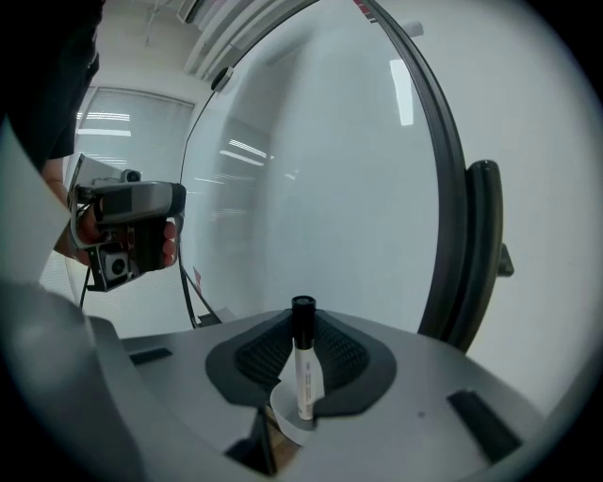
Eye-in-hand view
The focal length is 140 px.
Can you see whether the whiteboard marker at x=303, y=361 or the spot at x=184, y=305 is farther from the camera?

the spot at x=184, y=305

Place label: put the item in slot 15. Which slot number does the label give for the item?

The label says slot 15.

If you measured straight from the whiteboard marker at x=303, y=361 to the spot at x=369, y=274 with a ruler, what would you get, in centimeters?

10 cm

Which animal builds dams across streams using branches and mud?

The beaver

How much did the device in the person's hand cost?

Can't tell from the photo

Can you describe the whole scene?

A fisheye view looks past a grey gripper with black, textured fingers around an upright white pen with a black cap. Behind it is a large, glossy board with a dark frame, reflecting the ceiling lights. On the left, a person in dark clothing holds a grey and black device in a room with pale walls.

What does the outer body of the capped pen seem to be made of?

Plastic

